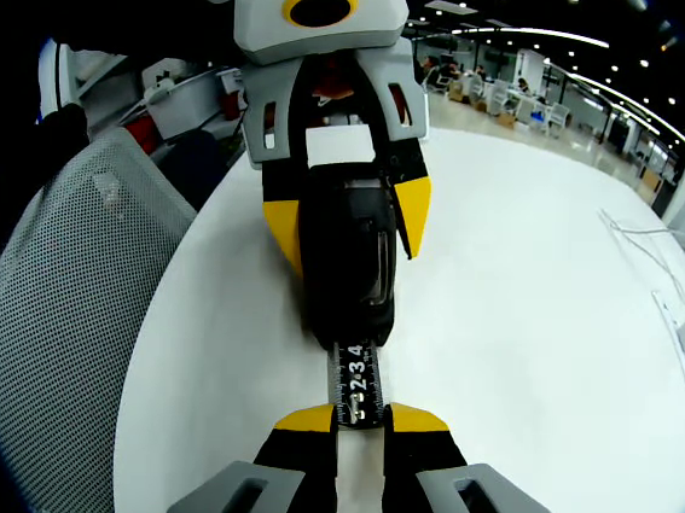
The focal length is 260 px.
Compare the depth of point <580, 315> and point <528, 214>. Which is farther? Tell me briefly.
Point <528, 214>.
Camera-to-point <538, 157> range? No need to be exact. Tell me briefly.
0.38 m from the camera.
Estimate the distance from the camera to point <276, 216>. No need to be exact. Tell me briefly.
Estimated at 0.14 m.
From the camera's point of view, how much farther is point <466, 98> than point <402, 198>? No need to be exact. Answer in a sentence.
Point <466, 98> is farther by 3.23 m.
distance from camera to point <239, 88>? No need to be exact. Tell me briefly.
Depth: 0.91 m.
